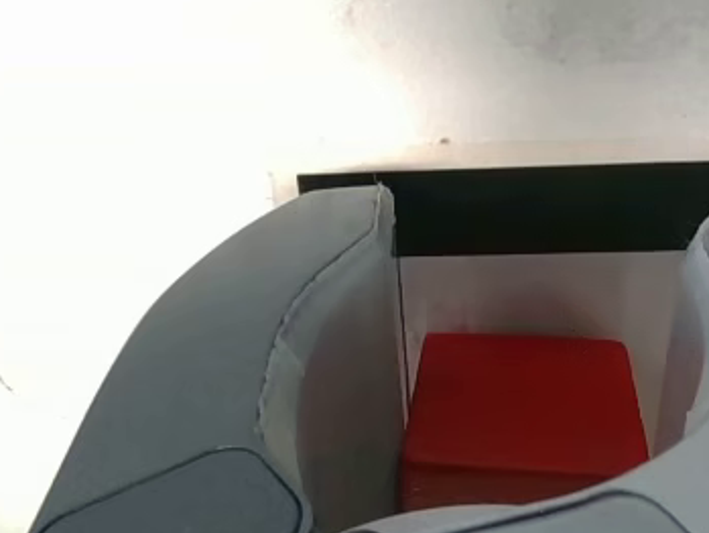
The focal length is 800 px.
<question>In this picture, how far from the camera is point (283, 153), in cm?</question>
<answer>14.9 cm.</answer>
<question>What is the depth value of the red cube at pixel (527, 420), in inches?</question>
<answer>5.3 in.</answer>
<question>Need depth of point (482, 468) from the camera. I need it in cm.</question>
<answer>12.6 cm.</answer>
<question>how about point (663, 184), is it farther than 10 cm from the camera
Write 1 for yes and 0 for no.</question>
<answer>1</answer>
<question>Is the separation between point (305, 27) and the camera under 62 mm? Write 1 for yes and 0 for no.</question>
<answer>0</answer>
